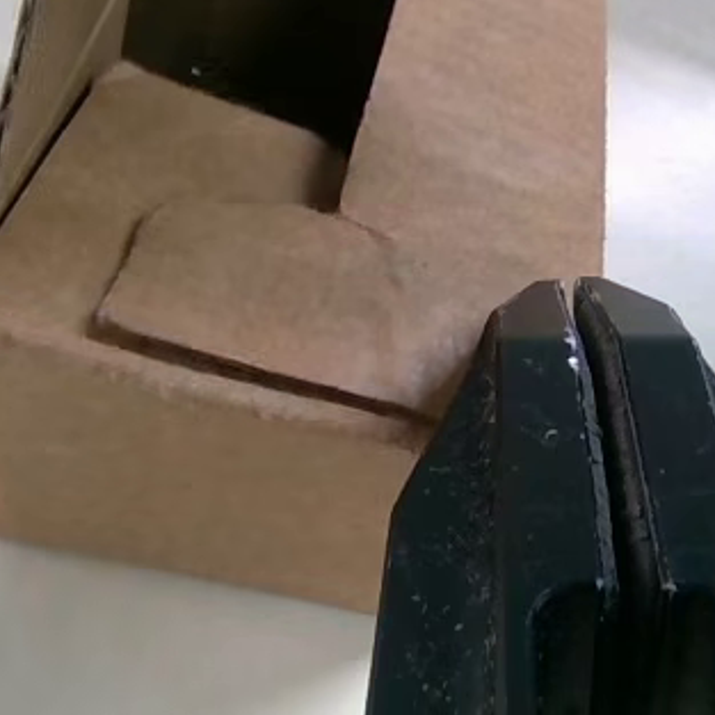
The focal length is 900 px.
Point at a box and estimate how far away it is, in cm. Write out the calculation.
Location: (298, 131)
Endpoints: (9, 71), (602, 236)
Span in the image = sqrt((602 - 9)^2 + (236 - 71)^2) = 616 px
Real span: about 6.7 cm
Depth = focal length * real span / span in the image = 900 * 6.7 / 616 = 9.8 cm
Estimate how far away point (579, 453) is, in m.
0.064
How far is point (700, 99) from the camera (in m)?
0.230
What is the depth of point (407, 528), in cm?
6.2
